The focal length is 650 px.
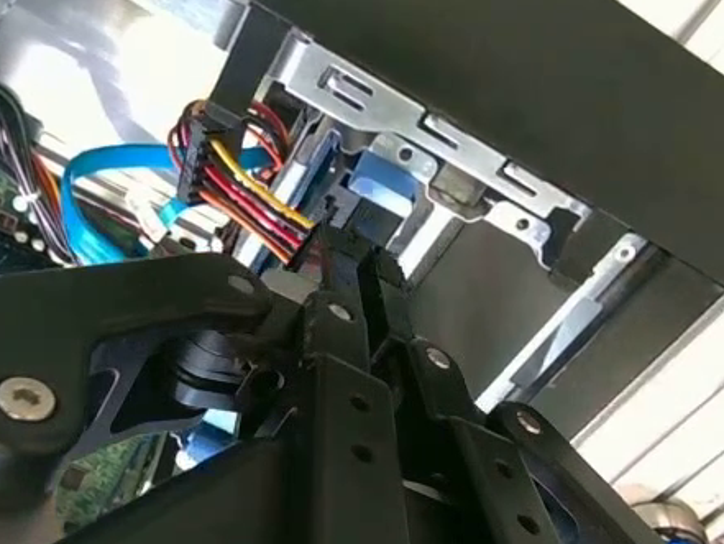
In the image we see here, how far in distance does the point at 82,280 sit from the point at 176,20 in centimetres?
7.1

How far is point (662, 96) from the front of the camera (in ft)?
0.469

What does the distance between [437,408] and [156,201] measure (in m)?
0.194

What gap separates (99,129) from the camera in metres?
0.320

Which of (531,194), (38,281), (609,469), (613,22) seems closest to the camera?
(38,281)

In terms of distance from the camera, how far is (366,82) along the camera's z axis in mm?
145

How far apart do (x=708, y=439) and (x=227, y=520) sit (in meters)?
0.416

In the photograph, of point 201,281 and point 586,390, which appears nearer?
point 201,281

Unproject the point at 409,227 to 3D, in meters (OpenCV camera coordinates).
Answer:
(0.013, -0.012, 0.180)

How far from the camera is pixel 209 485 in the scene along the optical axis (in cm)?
7.6

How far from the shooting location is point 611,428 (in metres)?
0.409

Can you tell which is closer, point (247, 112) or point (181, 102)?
point (247, 112)

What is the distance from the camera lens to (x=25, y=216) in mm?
318

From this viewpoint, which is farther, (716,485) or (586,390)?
(716,485)

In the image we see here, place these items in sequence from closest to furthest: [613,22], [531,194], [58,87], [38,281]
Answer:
[38,281]
[613,22]
[531,194]
[58,87]

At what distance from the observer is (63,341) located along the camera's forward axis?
0.080 metres

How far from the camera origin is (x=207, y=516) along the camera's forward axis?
7.2cm

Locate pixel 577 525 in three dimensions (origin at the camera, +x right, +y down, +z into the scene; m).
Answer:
(0.035, 0.041, 0.106)

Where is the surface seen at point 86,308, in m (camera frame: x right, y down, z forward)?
(-0.039, 0.005, 0.088)

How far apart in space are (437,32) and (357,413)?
8.3cm

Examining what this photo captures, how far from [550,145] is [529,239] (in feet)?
0.110

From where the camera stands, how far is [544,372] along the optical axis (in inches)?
7.05

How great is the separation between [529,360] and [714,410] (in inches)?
11.09
